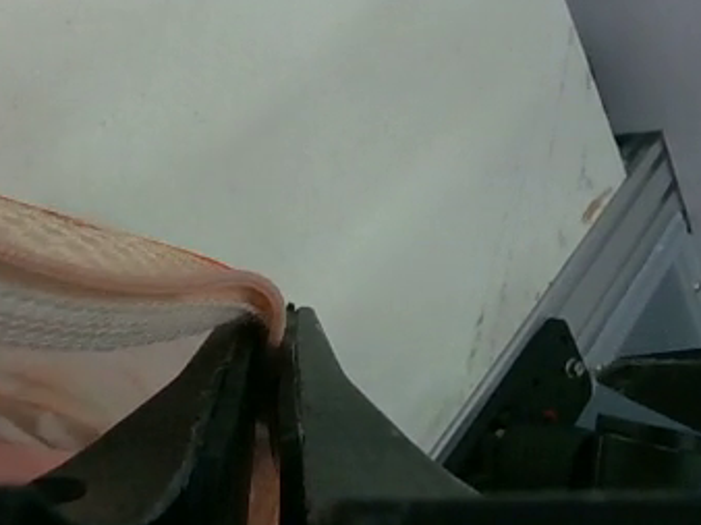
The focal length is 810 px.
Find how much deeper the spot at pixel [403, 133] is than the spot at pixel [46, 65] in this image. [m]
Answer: 0.144 metres
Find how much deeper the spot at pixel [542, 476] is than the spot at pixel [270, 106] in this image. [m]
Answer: 0.074 metres
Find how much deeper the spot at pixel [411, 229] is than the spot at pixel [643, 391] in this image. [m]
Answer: 0.224 metres
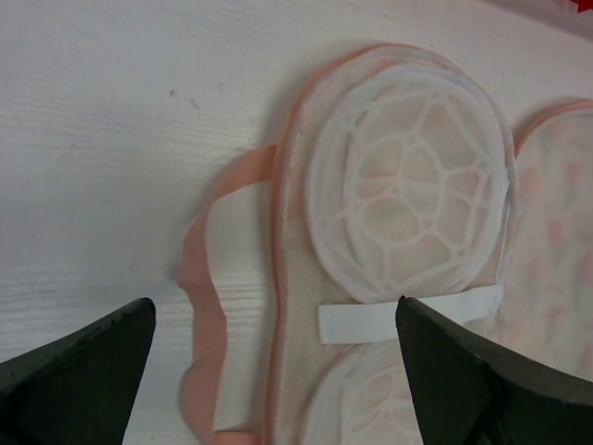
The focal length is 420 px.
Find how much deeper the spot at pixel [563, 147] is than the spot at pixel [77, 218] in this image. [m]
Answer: 0.121 metres
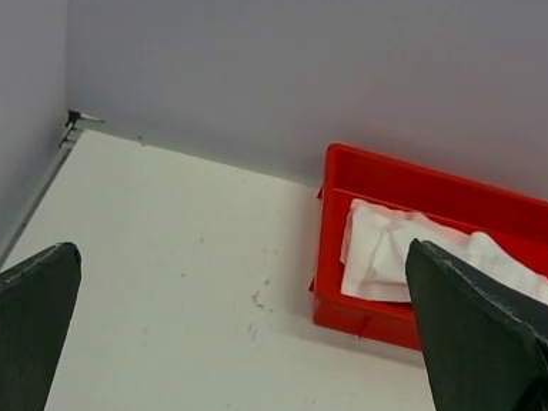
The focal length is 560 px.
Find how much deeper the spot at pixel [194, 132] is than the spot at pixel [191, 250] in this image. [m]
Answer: 0.142 metres
